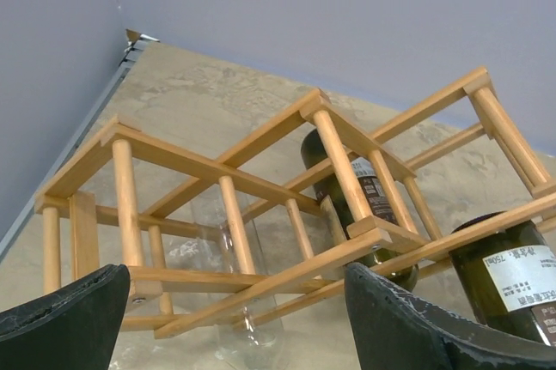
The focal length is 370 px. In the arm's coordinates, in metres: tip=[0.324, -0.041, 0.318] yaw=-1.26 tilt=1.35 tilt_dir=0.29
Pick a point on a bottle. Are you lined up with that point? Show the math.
Bottle: at (328, 192)
Spot straight below the gripper: (221, 366)
Offset right in the picture ≈ 0.110 m
Offset up in the picture ≈ 0.169 m
Picture right, in the arm's axes = (cos(yaw), sin(yaw)) = (cos(-1.26), sin(-1.26)) = (0.306, -0.952)
Picture up, in the arm's axes = (-sin(yaw), cos(yaw)) = (0.952, 0.306)
Move = offset right × picture right + offset up × picture up = 0.110 × (0.306, -0.952) + 0.169 × (0.952, 0.306) = (0.195, -0.053) m
Target = tip + move = (0.324, -0.041) + (0.195, -0.053) = (0.519, -0.094) m
Distance to move = √(0.195² + (-0.053)²) = 0.202 m
Lined up (within 0.02 m)? 0.202 ≥ 0.02, so no
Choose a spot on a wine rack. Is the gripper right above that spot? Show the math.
Wine rack: at (121, 143)
Spot straight below the gripper: (221, 366)
Offset right in the picture ≈ -0.077 m
Offset up in the picture ≈ 0.112 m
Picture right, in the arm's axes = (cos(yaw), sin(yaw)) = (cos(-1.26), sin(-1.26)) = (0.306, -0.952)
Picture up, in the arm's axes = (-sin(yaw), cos(yaw)) = (0.952, 0.306)
Move = offset right × picture right + offset up × picture up = -0.077 × (0.306, -0.952) + 0.112 × (0.952, 0.306) = (0.083, 0.108) m
Target = tip + move = (0.324, -0.041) + (0.083, 0.108) = (0.407, 0.067) m
Distance to move = √(0.083² + 0.108²) = 0.136 m
Lined up (within 0.02 m)? 0.136 ≥ 0.02, so no
